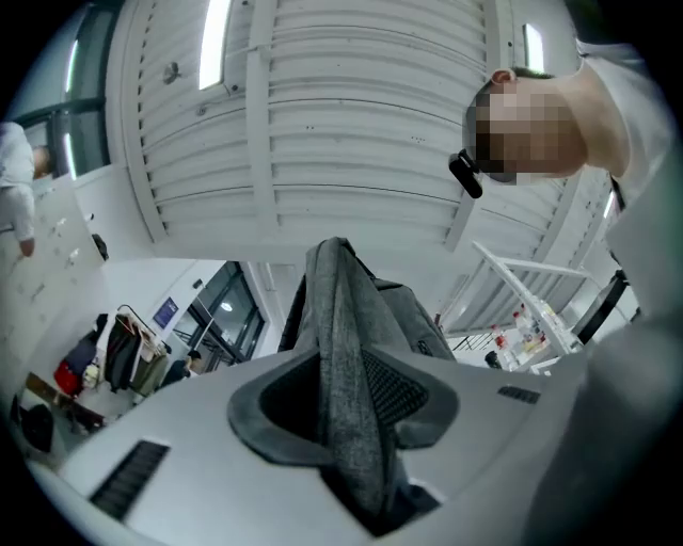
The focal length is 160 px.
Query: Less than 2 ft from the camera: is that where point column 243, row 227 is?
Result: no
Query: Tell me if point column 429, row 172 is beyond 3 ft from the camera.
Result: yes
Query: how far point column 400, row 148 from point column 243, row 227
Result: 6.0 ft
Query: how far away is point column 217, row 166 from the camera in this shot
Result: 4.2 ft
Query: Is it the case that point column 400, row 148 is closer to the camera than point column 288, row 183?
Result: yes
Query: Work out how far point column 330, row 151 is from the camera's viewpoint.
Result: 4.2 ft
